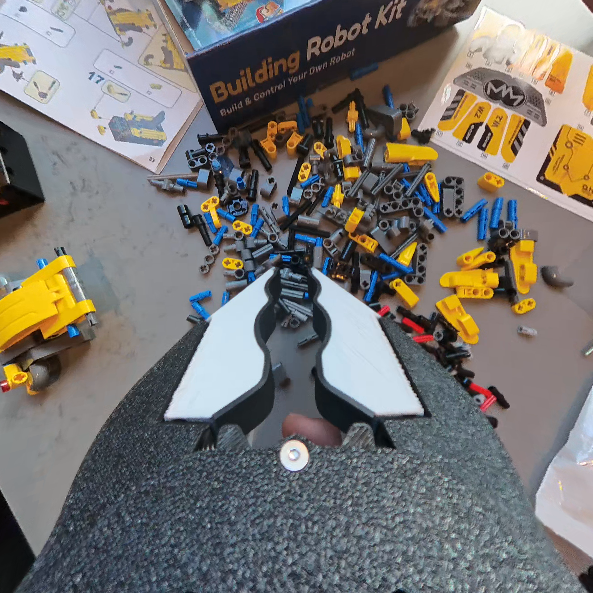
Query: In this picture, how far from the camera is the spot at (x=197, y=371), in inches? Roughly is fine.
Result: approximately 3 in
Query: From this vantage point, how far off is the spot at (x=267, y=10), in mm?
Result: approximately 197 mm
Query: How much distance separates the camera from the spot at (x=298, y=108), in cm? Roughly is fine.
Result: approximately 20 cm
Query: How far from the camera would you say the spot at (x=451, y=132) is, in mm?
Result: approximately 198 mm
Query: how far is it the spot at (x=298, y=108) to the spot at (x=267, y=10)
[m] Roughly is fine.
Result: approximately 0.08 m
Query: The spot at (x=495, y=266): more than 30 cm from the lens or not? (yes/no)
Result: no
